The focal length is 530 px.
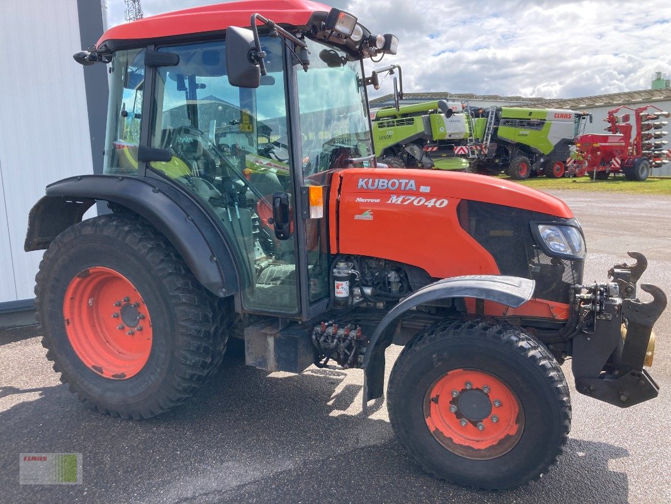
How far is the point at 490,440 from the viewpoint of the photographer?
267 cm

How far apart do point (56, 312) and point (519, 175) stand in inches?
784

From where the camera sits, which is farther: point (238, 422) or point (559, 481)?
point (238, 422)

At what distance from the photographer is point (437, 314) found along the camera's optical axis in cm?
316

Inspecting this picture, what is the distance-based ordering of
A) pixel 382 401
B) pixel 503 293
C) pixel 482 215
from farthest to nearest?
pixel 382 401 → pixel 482 215 → pixel 503 293

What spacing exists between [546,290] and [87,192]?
9.12 ft

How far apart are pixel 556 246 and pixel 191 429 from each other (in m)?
2.40

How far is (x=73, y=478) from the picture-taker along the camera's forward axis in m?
2.80

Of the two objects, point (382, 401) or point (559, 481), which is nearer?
point (559, 481)

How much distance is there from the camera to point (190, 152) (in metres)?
3.23

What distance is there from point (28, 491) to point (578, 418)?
3203 millimetres

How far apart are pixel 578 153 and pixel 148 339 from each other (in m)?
21.0

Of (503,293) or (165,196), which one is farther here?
(165,196)

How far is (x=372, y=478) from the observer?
2754 mm

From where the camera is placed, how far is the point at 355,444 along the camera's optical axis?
122 inches

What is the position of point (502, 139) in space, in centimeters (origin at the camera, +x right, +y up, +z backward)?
(647, 435, -2058)

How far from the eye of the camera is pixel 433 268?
3.06 metres

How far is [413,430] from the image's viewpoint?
2.73 metres

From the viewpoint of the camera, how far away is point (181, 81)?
3186 mm

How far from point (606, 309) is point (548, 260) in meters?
0.39

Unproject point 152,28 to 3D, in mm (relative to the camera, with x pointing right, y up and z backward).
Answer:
(-1091, 1335, -3170)

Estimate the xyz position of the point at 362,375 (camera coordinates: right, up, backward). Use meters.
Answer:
(0.20, -0.94, -4.02)

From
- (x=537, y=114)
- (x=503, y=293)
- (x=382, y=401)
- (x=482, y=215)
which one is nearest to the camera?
(x=503, y=293)
